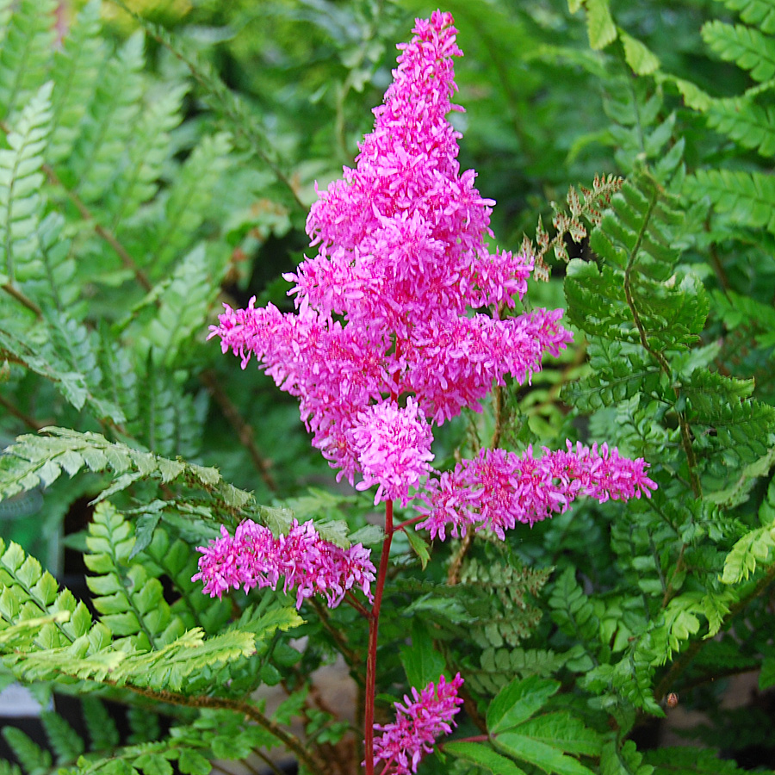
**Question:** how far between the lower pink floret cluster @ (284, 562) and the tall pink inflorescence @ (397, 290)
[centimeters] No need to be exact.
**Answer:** 8 cm

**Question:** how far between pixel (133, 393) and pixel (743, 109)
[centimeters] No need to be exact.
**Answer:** 25 cm

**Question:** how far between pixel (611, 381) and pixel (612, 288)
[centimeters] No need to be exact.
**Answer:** 3 cm

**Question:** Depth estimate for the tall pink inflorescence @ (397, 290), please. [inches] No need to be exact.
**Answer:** 13 in

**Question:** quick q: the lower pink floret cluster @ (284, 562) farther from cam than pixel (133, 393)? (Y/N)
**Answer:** N

